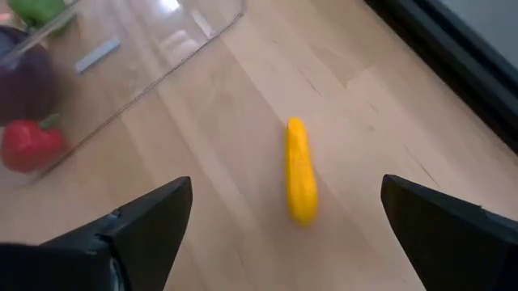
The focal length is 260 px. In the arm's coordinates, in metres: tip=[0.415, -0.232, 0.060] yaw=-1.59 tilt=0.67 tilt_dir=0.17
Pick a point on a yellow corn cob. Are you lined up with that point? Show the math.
Yellow corn cob: at (301, 183)
Going straight down, the gripper lands at: (287, 201)
Offset right in the image ≈ 0.009 m
Offset up in the image ≈ 0.010 m
Image right, in the arm's axes = (cos(yaw), sin(yaw)) = (cos(-1.59), sin(-1.59)) = (-0.019, -1.000)
Image up, in the arm's axes = (-sin(yaw), cos(yaw)) = (1.000, -0.019)
Move = offset right * image right + offset up * image up = 0.009 * (-0.019, -1.000) + 0.010 * (1.000, -0.019) = (0.010, -0.009) m
Target = tip + move = (0.415, -0.232) + (0.010, -0.009) = (0.425, -0.241) m
Length of the move = sqrt(0.010^2 + (-0.009)^2) = 0.013 m
Lined up (within 0.02 m)? 0.013 < 0.02, so yes
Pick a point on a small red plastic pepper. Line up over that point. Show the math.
Small red plastic pepper: at (33, 141)
Going straight down, the gripper lands at: (287, 201)
Offset right in the image ≈ -0.161 m
Offset up in the image ≈ 0.037 m
Image right, in the arm's axes = (cos(yaw), sin(yaw)) = (cos(-1.59), sin(-1.59)) = (-0.019, -1.000)
Image up, in the arm's axes = (-sin(yaw), cos(yaw)) = (1.000, -0.019)
Move = offset right * image right + offset up * image up = -0.161 * (-0.019, -1.000) + 0.037 * (1.000, -0.019) = (0.040, 0.160) m
Target = tip + move = (0.415, -0.232) + (0.040, 0.160) = (0.455, -0.072) m
Length of the move = sqrt(0.040^2 + 0.160^2) = 0.165 m
Lined up before moving (within 0.02 m)? 0.165 >= 0.02, so no
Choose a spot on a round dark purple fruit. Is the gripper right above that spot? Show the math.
Round dark purple fruit: at (27, 75)
Going straight down, the gripper lands at: (287, 201)
Offset right in the image ≈ -0.175 m
Offset up in the image ≈ 0.085 m
Image right, in the arm's axes = (cos(yaw), sin(yaw)) = (cos(-1.59), sin(-1.59)) = (-0.019, -1.000)
Image up, in the arm's axes = (-sin(yaw), cos(yaw)) = (1.000, -0.019)
Move = offset right * image right + offset up * image up = -0.175 * (-0.019, -1.000) + 0.085 * (1.000, -0.019) = (0.088, 0.173) m
Target = tip + move = (0.415, -0.232) + (0.088, 0.173) = (0.503, -0.059) m
Length of the move = sqrt(0.088^2 + 0.173^2) = 0.194 m
Lined up (within 0.02 m)? 0.194 >= 0.02, so no
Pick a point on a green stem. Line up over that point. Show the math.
Green stem: at (47, 124)
Going straight down, the gripper lands at: (287, 201)
Offset right in the image ≈ -0.168 m
Offset up in the image ≈ 0.055 m
Image right, in the arm's axes = (cos(yaw), sin(yaw)) = (cos(-1.59), sin(-1.59)) = (-0.019, -1.000)
Image up, in the arm's axes = (-sin(yaw), cos(yaw)) = (1.000, -0.019)
Move = offset right * image right + offset up * image up = -0.168 * (-0.019, -1.000) + 0.055 * (1.000, -0.019) = (0.058, 0.167) m
Target = tip + move = (0.415, -0.232) + (0.058, 0.167) = (0.473, -0.065) m
Length of the move = sqrt(0.058^2 + 0.167^2) = 0.177 m
Lined up before moving (within 0.02 m)? 0.177 >= 0.02, so no
